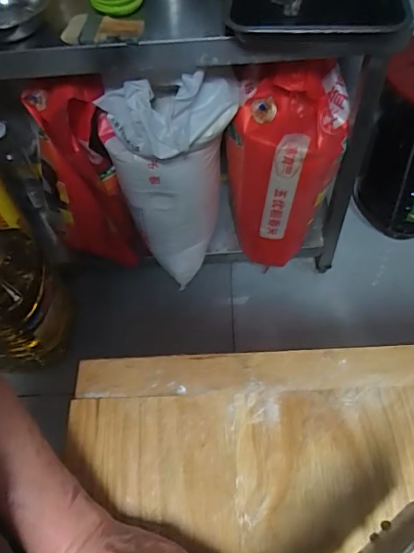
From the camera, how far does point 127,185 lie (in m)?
1.077

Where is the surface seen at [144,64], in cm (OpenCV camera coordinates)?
(-10.7, -36.6, 82.1)

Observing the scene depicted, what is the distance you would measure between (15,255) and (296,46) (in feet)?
2.493

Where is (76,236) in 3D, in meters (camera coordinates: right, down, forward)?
(-0.318, -0.097, 1.172)

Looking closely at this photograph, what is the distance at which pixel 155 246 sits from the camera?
120.5 centimetres

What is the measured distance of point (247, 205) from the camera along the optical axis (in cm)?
118.6

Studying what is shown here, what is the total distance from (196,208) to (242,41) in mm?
426

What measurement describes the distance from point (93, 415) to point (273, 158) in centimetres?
75.4

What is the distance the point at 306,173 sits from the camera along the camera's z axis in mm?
1022

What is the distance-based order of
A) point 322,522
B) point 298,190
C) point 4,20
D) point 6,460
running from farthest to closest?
point 298,190 > point 4,20 > point 322,522 > point 6,460

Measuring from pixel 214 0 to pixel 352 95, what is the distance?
36.2 centimetres

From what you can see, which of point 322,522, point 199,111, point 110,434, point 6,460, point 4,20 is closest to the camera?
point 6,460

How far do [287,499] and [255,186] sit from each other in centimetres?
84.4

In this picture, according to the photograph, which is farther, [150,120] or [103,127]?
[103,127]

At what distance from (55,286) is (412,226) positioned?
1.081 meters

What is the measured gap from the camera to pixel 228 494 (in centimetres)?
37.8

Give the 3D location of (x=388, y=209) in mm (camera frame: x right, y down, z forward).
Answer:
(542, -200, 1393)

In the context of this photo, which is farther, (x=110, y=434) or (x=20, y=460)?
(x=110, y=434)

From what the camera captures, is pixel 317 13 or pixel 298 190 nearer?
pixel 317 13

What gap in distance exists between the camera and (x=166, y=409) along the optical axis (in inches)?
16.45

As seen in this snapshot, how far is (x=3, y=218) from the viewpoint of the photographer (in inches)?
47.92

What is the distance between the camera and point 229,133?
3.431 feet

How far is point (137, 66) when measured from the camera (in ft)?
2.721
